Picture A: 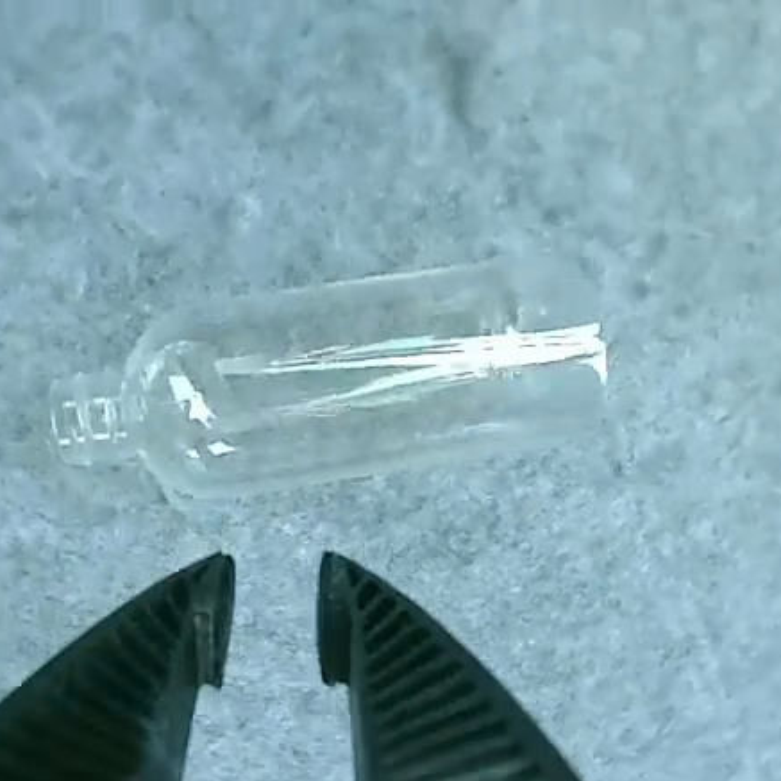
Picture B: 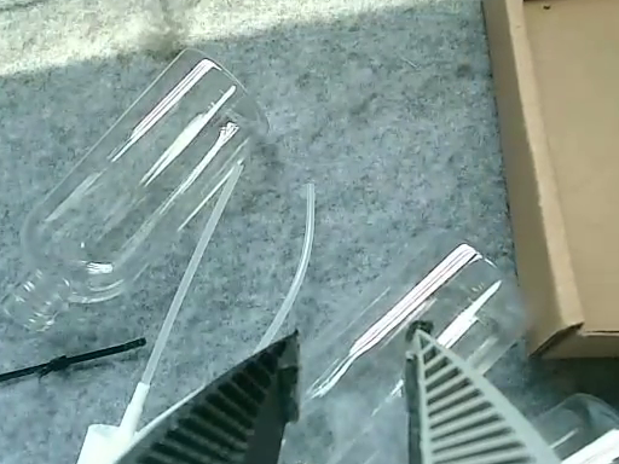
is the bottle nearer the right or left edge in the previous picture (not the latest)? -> left
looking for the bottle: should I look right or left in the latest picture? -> left
